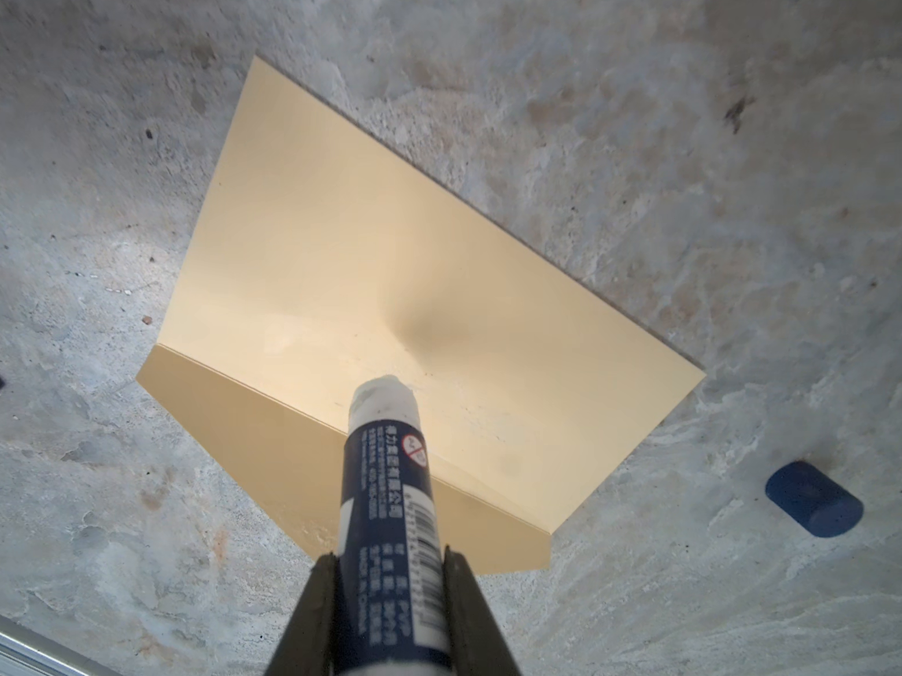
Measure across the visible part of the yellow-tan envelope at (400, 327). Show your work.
Actual size ≈ 17.2 cm
Opposite edges: (268, 515), (481, 215)
Size in the image = √((481 - 268)² + (515 - 215)²) = 368 px
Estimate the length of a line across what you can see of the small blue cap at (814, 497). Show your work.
Actual size ≈ 2.6 cm
Opposite edges: (796, 522), (830, 478)
Size in the image = √((830 - 796)² + (522 - 478)²) = 56 px
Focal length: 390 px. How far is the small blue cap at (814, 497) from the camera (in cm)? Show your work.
Depth = focal length × actual size / size in the image = 390 × 2.6 / 56 = 18.1 cm
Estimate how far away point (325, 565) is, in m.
0.09
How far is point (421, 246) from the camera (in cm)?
15.4
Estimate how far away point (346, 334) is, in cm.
16.7
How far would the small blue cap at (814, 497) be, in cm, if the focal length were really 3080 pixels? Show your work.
Depth = focal length × actual size / size in the image = 3080 × 2.6 / 56 = 143.0 cm
